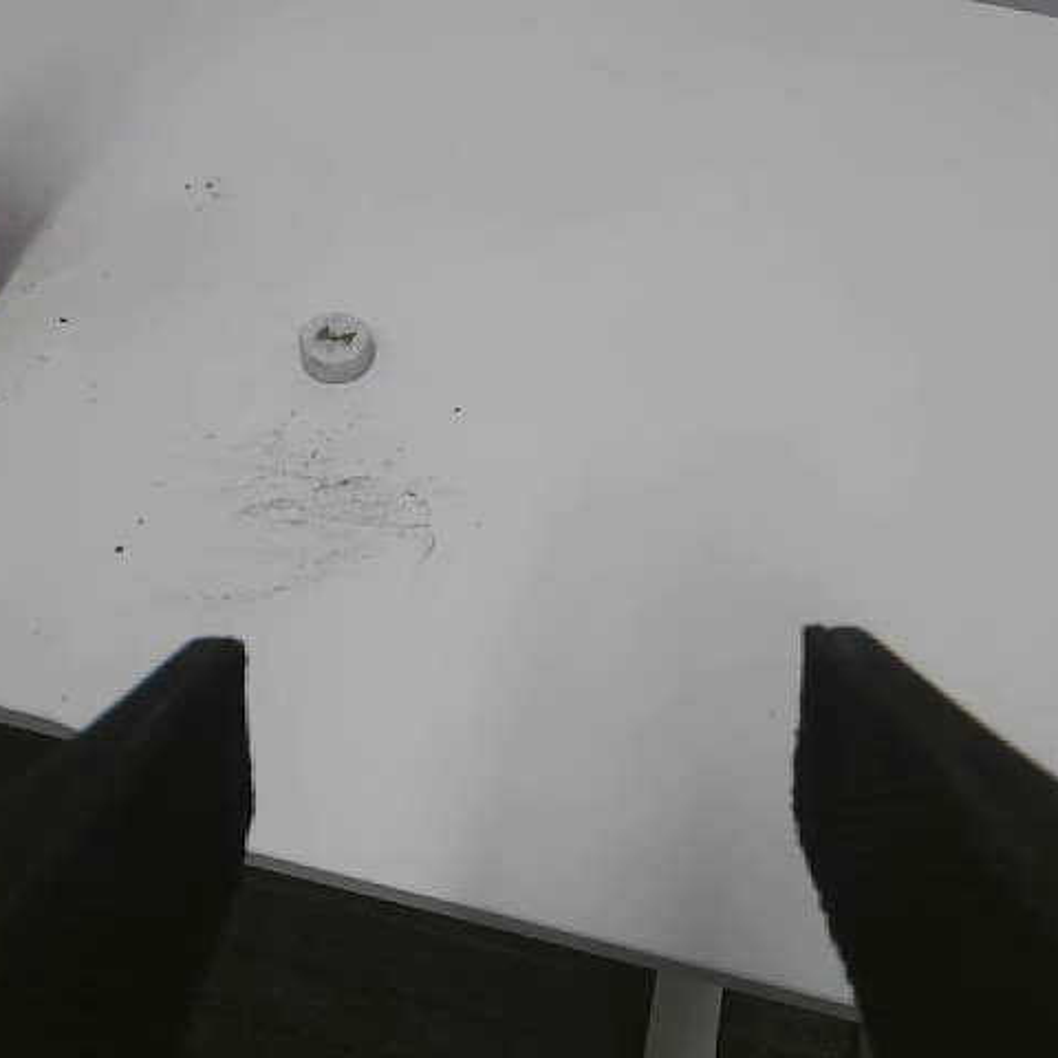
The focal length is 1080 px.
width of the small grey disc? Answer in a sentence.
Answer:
Edge to edge, the small grey disc spans 0.031 meters.
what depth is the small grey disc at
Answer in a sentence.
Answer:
The z-distance from the camera to the small grey disc is 0.446 meters.
